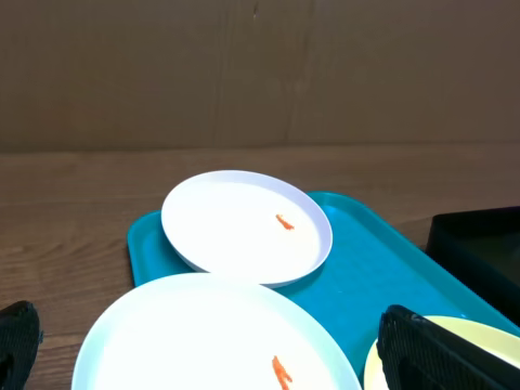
For the fingers to line up with the white plate located at (192, 334), the hand should shift 0.013 metres left.
The TCP, moving up or down in the tool frame to center on the white plate located at (192, 334), needs to go 0.145 metres down.
To bring the tool in line with the turquoise plastic tray located at (377, 272), nudge it right.
The gripper's remaining advance to be level with the white plate located at (192, 334) is 0.128 metres.
